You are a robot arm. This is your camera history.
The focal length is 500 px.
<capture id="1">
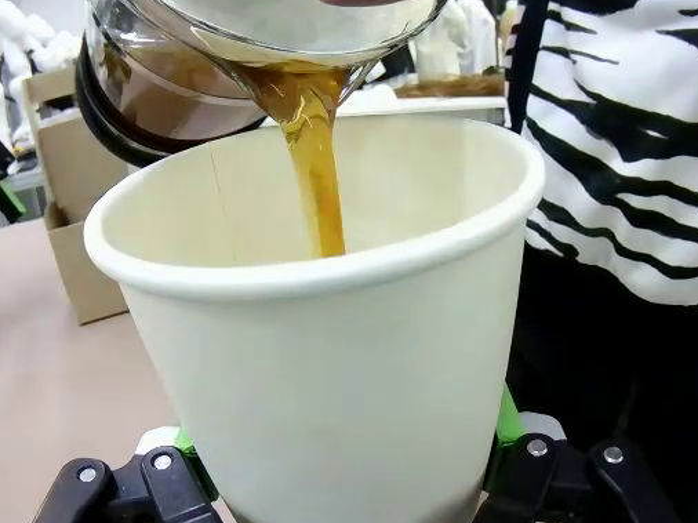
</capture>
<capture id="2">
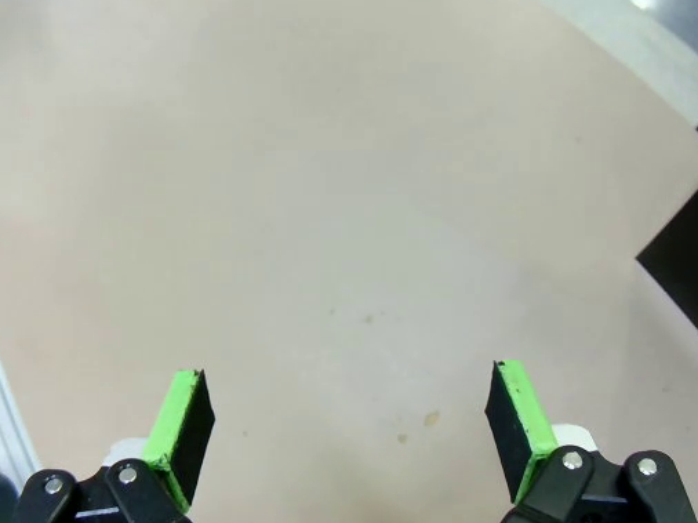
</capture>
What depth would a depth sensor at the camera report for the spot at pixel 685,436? 27.4 cm
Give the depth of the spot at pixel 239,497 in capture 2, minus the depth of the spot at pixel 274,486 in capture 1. 23.2 cm
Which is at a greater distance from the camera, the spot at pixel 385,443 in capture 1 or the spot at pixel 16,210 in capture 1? the spot at pixel 16,210 in capture 1
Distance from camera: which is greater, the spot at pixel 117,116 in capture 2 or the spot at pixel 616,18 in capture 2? the spot at pixel 616,18 in capture 2
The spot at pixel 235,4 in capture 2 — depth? 46.3 cm
